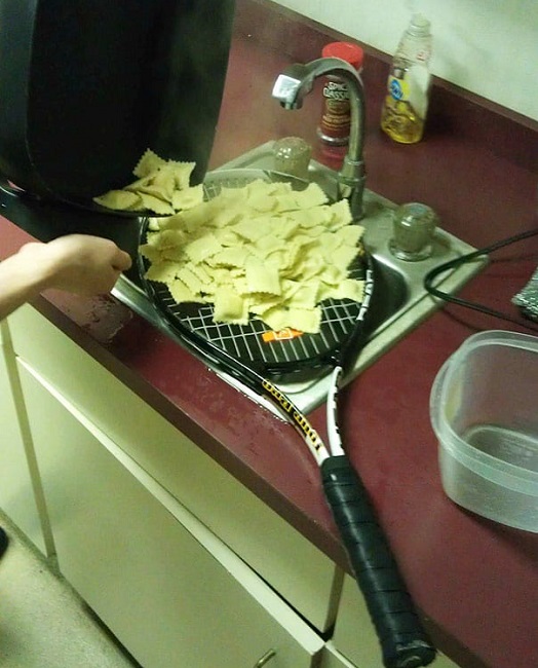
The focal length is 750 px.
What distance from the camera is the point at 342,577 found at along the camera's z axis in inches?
26.3

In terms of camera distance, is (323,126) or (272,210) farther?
(323,126)

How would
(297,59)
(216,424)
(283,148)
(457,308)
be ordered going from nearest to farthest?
(216,424), (457,308), (283,148), (297,59)

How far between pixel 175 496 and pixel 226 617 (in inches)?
6.3

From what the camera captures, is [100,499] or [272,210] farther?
[100,499]

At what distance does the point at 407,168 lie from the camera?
102 centimetres

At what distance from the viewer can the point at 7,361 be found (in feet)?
3.38

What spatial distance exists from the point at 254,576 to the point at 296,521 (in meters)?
0.20

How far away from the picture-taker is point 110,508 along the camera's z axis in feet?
3.34

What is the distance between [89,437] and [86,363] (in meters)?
0.14

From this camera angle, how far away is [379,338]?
2.52ft

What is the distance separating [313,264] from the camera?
0.81 m

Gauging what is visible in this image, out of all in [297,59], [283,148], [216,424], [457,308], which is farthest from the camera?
[297,59]

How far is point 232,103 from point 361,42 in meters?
0.21

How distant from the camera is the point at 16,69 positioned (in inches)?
25.8

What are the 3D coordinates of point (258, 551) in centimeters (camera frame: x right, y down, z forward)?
(-1, 22, 76)

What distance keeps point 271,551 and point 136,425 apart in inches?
8.3

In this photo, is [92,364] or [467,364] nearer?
[467,364]

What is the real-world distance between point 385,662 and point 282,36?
3.19ft

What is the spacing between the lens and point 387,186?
3.23 feet

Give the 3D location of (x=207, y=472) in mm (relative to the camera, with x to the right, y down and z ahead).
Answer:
(-62, 139, 756)

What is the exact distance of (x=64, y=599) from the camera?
1.47 meters

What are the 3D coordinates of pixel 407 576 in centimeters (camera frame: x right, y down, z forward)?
(11, 19, 58)
